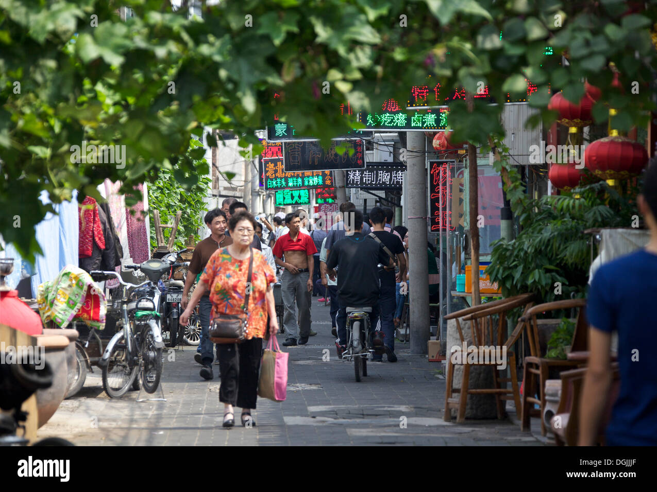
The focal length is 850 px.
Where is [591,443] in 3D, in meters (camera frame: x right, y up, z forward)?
(0.97, -0.73, 3.13)

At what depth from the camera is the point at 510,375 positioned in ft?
25.6

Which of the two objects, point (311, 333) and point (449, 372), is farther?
point (311, 333)

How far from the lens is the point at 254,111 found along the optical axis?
4.10 metres

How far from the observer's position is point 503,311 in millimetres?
7664

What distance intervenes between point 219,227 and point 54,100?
7496 mm

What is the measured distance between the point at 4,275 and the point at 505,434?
180 inches

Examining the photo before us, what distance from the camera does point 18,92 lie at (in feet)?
14.0

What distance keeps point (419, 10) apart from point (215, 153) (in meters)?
34.4

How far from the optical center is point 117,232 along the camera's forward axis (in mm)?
12884

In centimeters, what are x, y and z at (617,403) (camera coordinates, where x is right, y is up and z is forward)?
(105, -57, 310)

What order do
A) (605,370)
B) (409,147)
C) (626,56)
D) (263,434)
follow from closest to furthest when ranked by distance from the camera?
(605,370)
(626,56)
(263,434)
(409,147)

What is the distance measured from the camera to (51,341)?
6.44 meters

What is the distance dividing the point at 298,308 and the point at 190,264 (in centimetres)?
411

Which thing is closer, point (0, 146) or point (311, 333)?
point (0, 146)

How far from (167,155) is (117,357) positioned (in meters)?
6.05

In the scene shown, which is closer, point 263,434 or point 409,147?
point 263,434

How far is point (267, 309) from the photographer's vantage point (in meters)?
8.05

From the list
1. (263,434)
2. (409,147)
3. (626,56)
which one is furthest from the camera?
(409,147)

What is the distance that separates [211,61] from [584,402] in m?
2.12

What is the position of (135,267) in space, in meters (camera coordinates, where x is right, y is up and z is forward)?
(-2.45, -0.27, 10.82)

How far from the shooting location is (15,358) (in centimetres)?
468

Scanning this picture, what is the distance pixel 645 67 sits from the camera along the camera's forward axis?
3.70 meters
